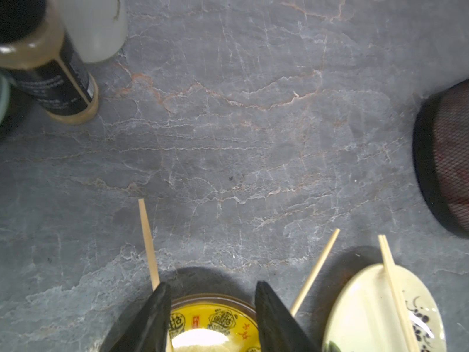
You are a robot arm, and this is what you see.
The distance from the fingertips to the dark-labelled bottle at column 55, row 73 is 0.122 m.
